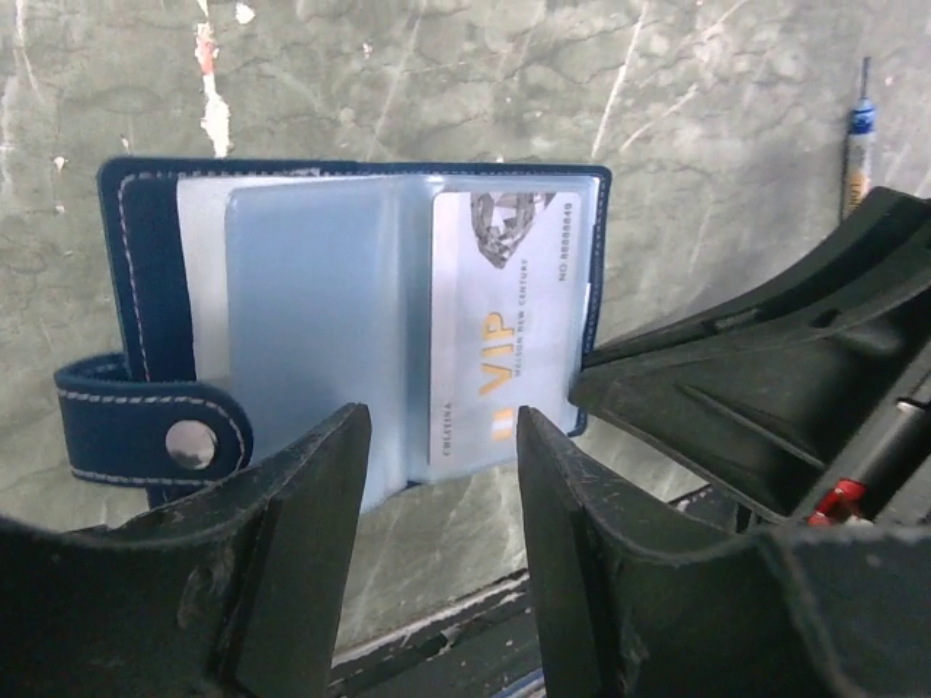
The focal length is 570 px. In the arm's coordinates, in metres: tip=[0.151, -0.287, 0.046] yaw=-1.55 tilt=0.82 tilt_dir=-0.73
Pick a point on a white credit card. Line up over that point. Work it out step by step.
White credit card: at (509, 262)
Going straight down, the gripper lands at: (421, 397)
Offset right in the image ≈ 0.031 m
Offset up in the image ≈ 0.036 m
Image right, in the arm's axes = (cos(yaw), sin(yaw)) = (cos(-1.55), sin(-1.55)) = (0.021, -1.000)
Image up, in the arm's axes = (-sin(yaw), cos(yaw)) = (1.000, 0.021)
Move = offset right * image right + offset up * image up = 0.031 * (0.021, -1.000) + 0.036 * (1.000, 0.021) = (0.037, -0.030) m
New position = tip + move = (0.151, -0.287) + (0.037, -0.030) = (0.188, -0.317) m
Distance to move = sqrt(0.037^2 + (-0.030)^2) = 0.048 m
Lined up before moving (within 0.02 m)? 0.048 >= 0.02, so no
